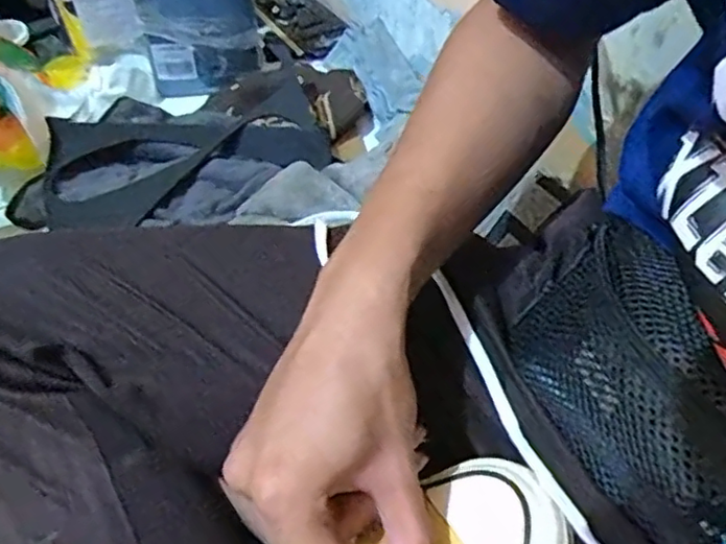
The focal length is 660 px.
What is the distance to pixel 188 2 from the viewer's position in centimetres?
68.8

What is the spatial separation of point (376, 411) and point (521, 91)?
201mm

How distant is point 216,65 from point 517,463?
56.8 cm

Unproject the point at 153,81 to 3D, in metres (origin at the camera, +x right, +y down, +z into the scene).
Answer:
(-0.247, -0.224, 0.768)

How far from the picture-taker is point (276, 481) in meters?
0.251

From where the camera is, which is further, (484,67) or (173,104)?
(173,104)

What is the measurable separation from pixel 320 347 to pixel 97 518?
0.519 ft

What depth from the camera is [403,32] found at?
0.783 m

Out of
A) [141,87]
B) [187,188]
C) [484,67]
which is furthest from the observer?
[141,87]

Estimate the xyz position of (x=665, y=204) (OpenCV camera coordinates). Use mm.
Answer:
(130, -29, 288)

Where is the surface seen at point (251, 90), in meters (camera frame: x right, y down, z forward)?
(-0.118, -0.192, 0.694)

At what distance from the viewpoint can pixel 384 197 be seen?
0.326m

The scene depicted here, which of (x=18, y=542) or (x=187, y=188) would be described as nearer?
(x=18, y=542)

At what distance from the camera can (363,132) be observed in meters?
0.721

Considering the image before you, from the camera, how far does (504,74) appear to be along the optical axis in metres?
0.363

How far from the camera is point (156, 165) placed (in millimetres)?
664

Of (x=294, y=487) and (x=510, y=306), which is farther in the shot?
(x=510, y=306)

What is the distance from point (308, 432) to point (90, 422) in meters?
0.145

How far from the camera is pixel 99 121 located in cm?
67.7

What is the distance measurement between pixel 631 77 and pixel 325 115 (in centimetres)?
30.0

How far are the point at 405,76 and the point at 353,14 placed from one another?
0.403 feet

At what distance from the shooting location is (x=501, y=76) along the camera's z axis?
361 millimetres

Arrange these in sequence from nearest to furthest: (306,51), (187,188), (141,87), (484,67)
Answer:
(484,67) < (187,188) < (141,87) < (306,51)
